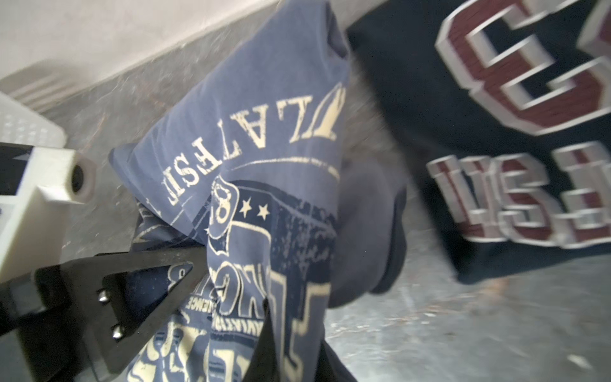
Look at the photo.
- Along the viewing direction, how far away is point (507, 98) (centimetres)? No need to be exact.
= 15
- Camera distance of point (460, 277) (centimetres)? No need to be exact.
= 17
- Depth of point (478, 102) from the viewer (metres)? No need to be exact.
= 0.16
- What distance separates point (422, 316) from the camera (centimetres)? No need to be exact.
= 17
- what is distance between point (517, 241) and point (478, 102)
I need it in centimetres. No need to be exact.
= 9
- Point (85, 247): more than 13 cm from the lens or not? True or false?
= True
